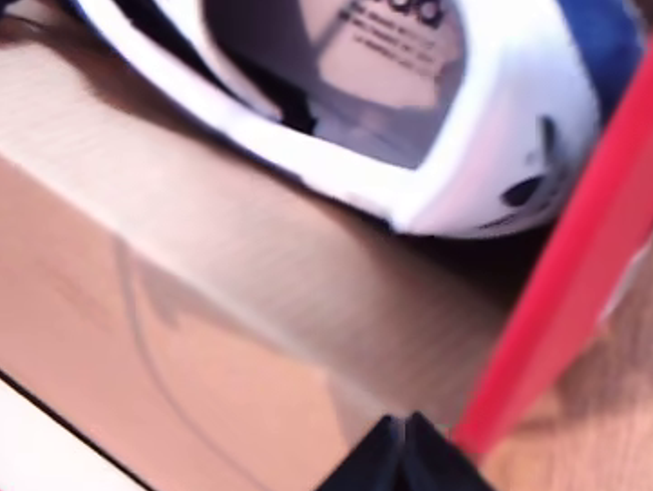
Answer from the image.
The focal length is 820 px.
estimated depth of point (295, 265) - 6.8 inches.
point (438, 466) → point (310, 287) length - 2.6 inches.
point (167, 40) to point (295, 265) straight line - 2.6 inches.
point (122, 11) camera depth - 7.7 inches.
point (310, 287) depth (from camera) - 6.6 inches.
